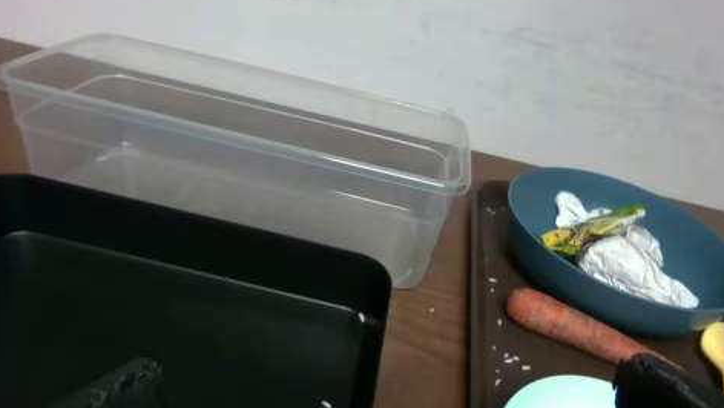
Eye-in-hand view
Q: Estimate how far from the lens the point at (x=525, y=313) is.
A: It's 34.1 centimetres away.
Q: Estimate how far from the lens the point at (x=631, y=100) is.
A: It's 55.7 centimetres away.
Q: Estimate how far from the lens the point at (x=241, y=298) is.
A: It's 33.1 centimetres away.
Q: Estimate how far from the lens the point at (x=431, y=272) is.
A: It's 39.1 centimetres away.
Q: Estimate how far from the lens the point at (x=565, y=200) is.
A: It's 48.3 centimetres away.
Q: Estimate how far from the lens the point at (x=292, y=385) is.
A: It's 28.0 centimetres away.
